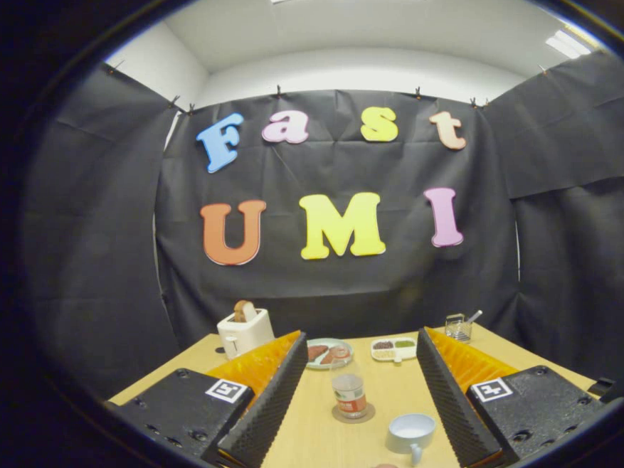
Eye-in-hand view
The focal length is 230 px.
If I drew a straight line from the spot at 260,214 to the round brown coaster at 368,412, how long would it be? In mm, please. Don't use digits.
Eight hundred ninety-seven millimetres
What's the distance from my viewpoint to the spot at 391,150? In mm, please. Don't use digits.
One thousand nine millimetres
How far away from the viewer does the round brown coaster at 368,412 sit? In mm, please. Don't use digits.
Three hundred forty-three millimetres
what's the real distance the spot at 391,150 to the spot at 341,82
In mm, please. Don't use digits.
Six hundred twenty-nine millimetres
The spot at 341,82: more than 2000 millimetres from the lens or not? Write 1 for yes and 0 for no.
0
